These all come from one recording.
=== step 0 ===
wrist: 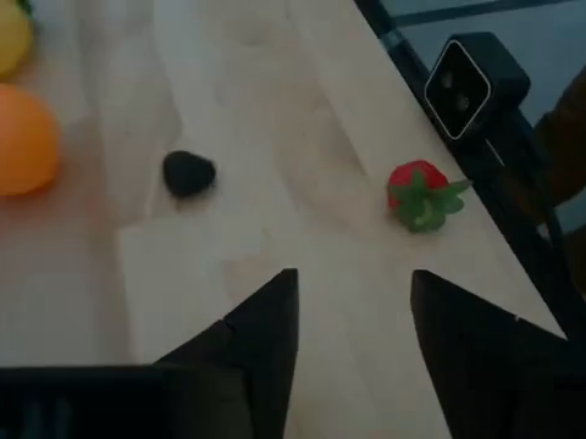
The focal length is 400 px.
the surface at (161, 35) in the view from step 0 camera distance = 28.1 centimetres
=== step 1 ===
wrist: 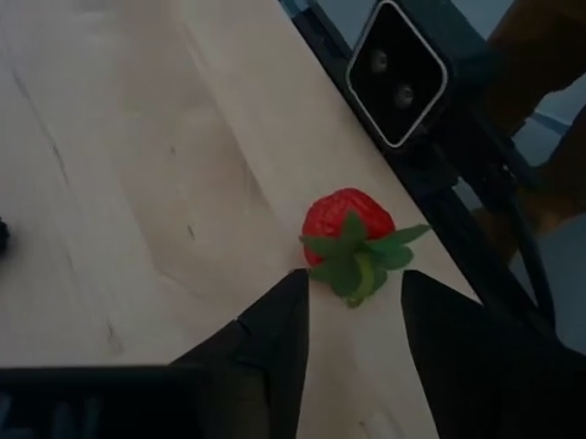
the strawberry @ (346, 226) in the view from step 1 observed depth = 12.1 centimetres
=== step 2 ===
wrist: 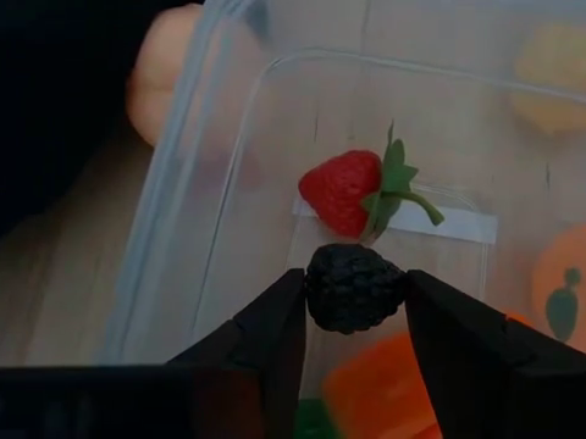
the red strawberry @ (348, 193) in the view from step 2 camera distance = 12.6 centimetres
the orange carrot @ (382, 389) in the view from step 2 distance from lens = 10.9 centimetres
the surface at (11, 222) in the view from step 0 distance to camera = 20.6 centimetres
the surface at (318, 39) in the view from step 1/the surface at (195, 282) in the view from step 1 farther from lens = the surface at (318, 39) in the view from step 1
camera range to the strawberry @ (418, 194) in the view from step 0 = 19.2 centimetres
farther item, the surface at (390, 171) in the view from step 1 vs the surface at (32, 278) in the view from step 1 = the surface at (390, 171) in the view from step 1
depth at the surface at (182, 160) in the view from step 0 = 21.0 centimetres
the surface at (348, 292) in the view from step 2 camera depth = 9.1 centimetres
